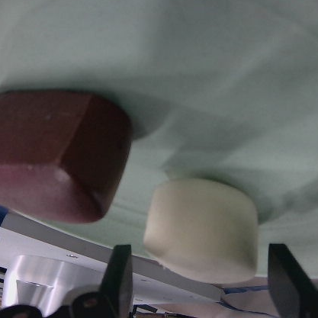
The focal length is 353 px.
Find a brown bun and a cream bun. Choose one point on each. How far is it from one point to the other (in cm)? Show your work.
Brown bun: pixel (48, 153), depth ~ 10.2 cm
Cream bun: pixel (203, 230), depth ~ 14.0 cm
Gap in the image plane ~ 5.8 cm
Depth gap = 14.0 - 10.2 = 3.8 cm
Distance = sqrt(gap in the image plane**2 + depth gap**2) = sqrt(5.8**2 + 3.8**2) = 6.9 cm
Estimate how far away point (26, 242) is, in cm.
32.1
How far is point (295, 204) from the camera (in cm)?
16.0
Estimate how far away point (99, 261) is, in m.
0.323
